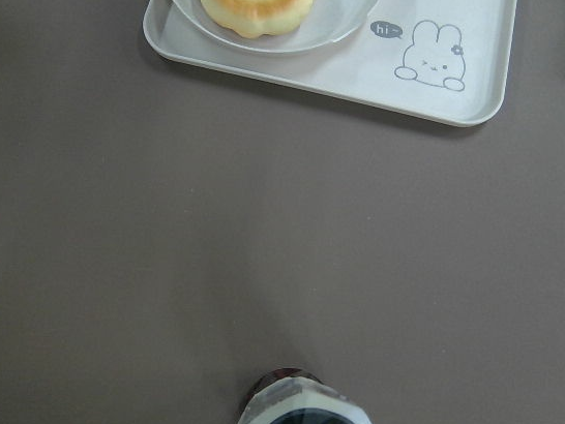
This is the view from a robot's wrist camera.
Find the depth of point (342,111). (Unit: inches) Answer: Approximately 15.8 inches
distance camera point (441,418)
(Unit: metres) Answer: Approximately 0.339 metres
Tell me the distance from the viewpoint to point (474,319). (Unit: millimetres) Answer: Approximately 359 millimetres
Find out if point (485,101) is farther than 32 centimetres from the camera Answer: Yes
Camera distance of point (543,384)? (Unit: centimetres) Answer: Approximately 34.9 centimetres
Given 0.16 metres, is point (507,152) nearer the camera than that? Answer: No
